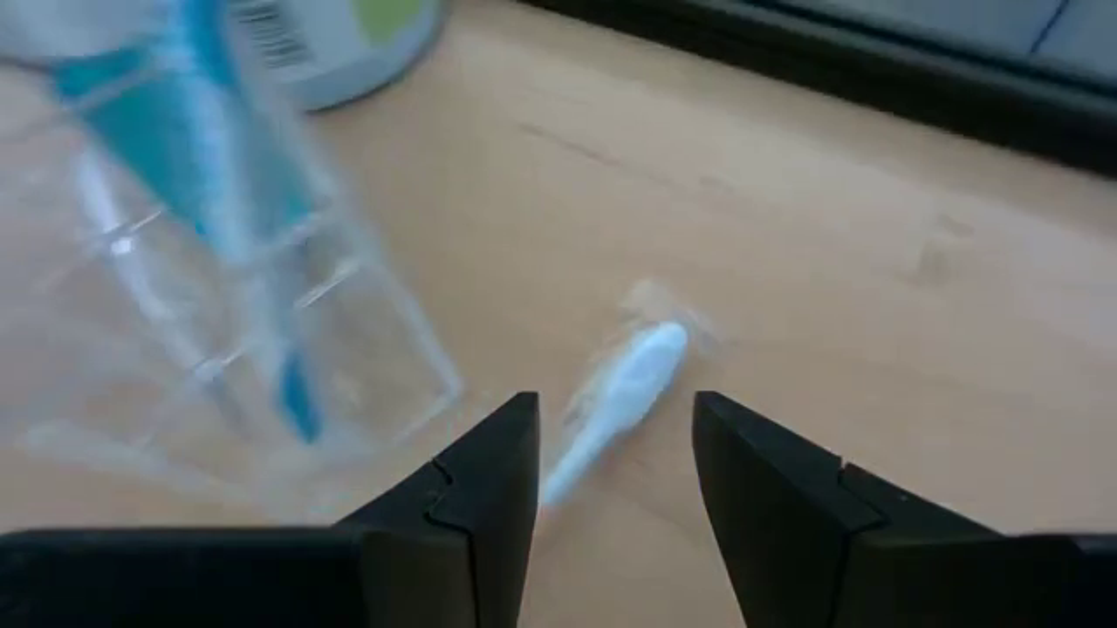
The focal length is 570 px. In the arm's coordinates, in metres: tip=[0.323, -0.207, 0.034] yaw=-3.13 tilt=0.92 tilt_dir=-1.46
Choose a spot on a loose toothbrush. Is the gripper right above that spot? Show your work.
Loose toothbrush: at (613, 407)
Spot straight below the gripper: (622, 467)
Offset right in the image ≈ -0.001 m
Offset up in the image ≈ 0.014 m
Image right, in the arm's axes = (cos(yaw), sin(yaw)) = (cos(-3.13), sin(-3.13)) = (-1.000, -0.012)
Image up, in the arm's axes = (-sin(yaw), cos(yaw)) = (0.012, -1.000)
Move = offset right * image right + offset up * image up = -0.001 * (-1.000, -0.012) + 0.014 * (0.012, -1.000) = (0.001, -0.014) m
Goal = tip + move = (0.323, -0.207) + (0.001, -0.014) = (0.324, -0.221) m
Distance to move = sqrt(0.001^2 + (-0.014)^2) = 0.014 m
Lined up (within 0.02 m)? 0.014 < 0.02, so yes
